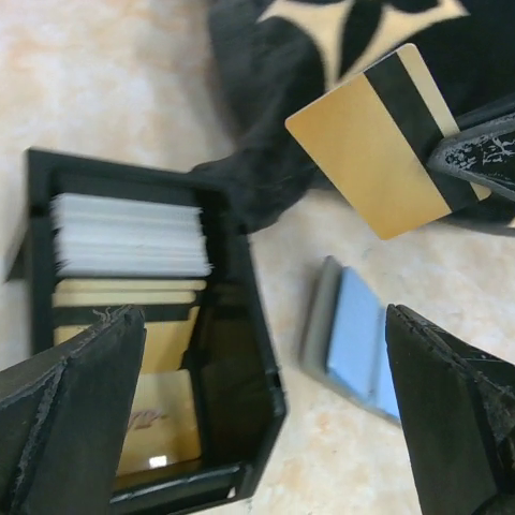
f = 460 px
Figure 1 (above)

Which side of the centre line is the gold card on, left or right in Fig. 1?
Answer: Right.
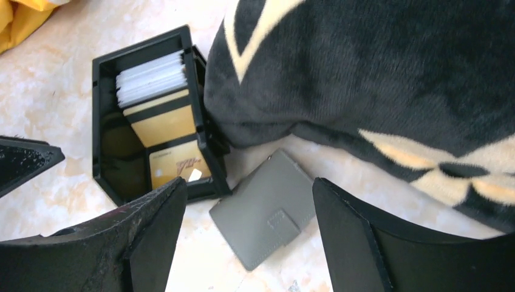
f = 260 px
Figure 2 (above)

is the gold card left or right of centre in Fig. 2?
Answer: Left.
